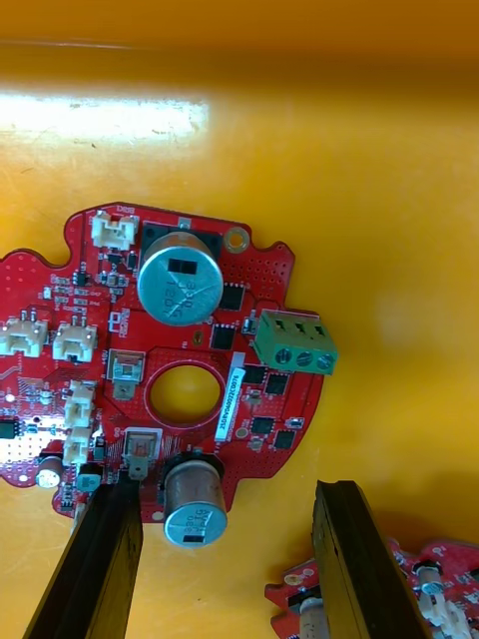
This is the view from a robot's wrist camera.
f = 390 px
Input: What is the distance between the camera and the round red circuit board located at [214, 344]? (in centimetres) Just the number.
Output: 9.8
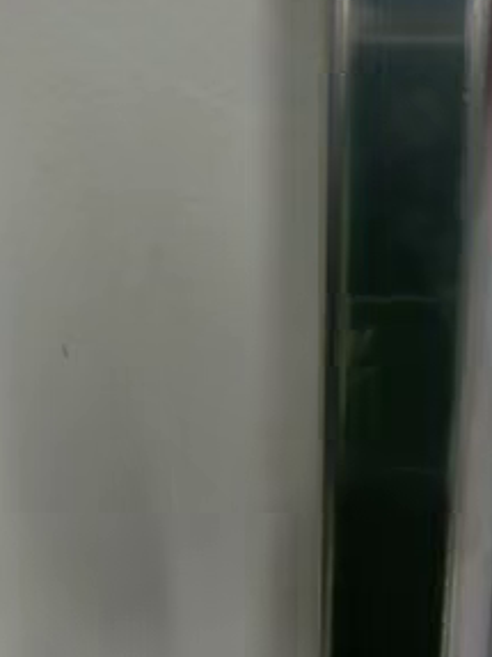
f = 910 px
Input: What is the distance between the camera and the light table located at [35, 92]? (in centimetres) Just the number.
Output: 10.2
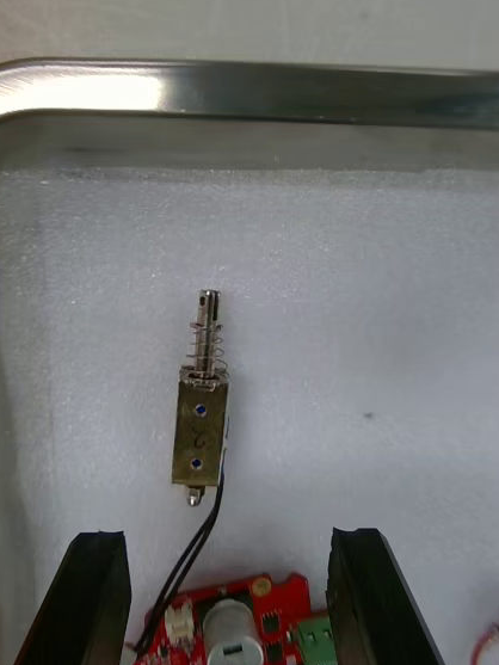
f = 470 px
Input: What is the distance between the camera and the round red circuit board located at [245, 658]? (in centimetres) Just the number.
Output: 13.1
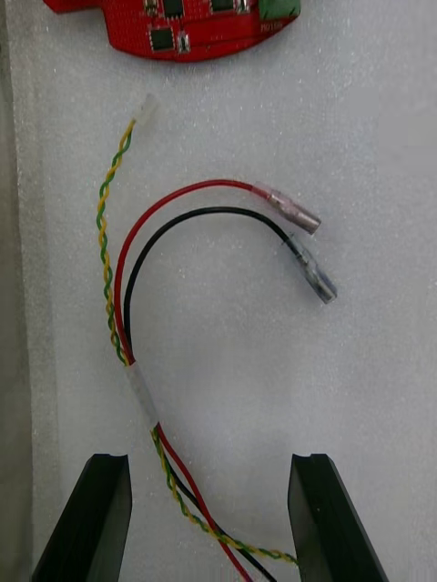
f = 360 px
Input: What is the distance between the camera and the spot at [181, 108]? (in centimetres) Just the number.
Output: 10.7
